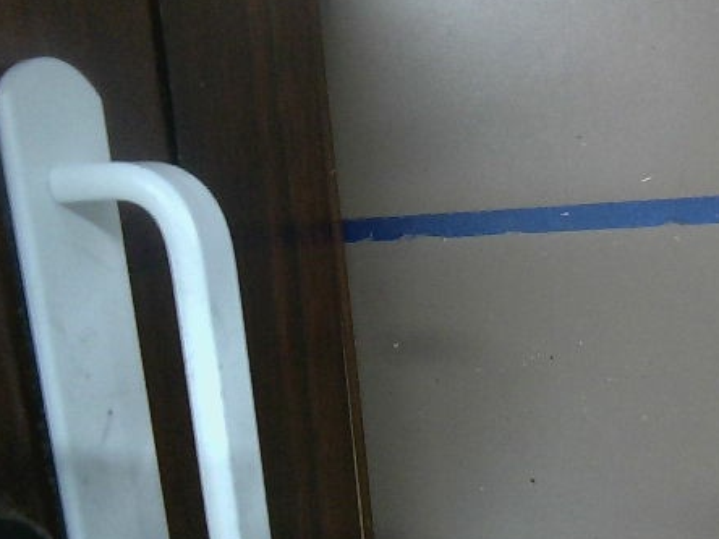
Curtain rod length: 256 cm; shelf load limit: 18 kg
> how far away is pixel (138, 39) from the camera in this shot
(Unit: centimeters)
Around 18.7 cm.
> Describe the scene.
A white handle on a long white backplate is mounted on dark brown wood at the left. To the right is a plain grey-brown surface with small specks on it. A blue strip with a ragged lower edge runs across that surface.
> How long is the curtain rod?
256 cm
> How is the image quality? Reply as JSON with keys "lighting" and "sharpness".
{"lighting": "dim and uneven", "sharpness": "slightly soft"}
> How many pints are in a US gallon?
There are 8 US pints in a US gallon.
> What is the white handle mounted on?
Dark brown wood
